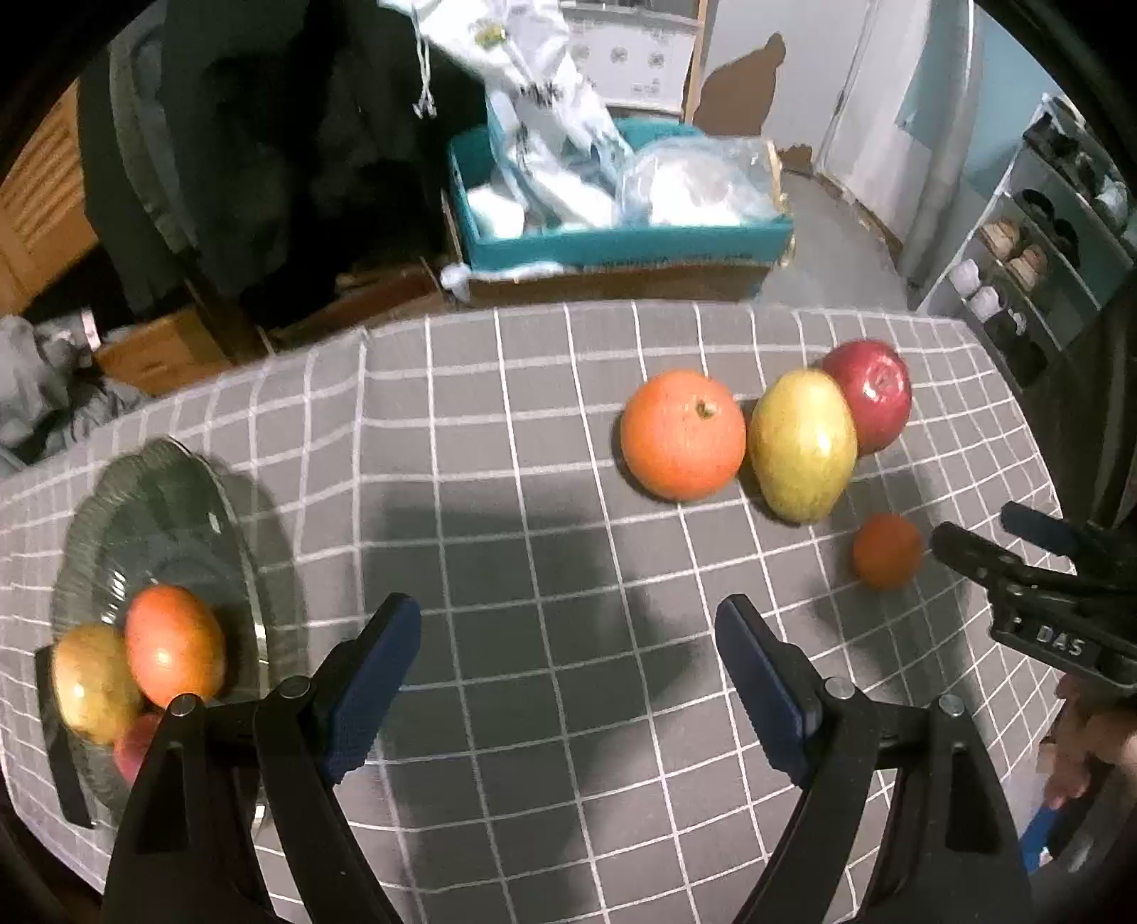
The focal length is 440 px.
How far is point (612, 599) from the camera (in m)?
0.20
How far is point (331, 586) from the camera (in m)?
0.17
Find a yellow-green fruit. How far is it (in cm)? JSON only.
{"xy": [803, 438], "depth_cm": 18.6}
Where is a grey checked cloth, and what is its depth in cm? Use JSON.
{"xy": [566, 762], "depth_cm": 16.2}
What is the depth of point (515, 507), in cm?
21.1
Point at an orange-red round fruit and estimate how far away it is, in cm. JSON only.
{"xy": [681, 428], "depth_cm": 18.5}
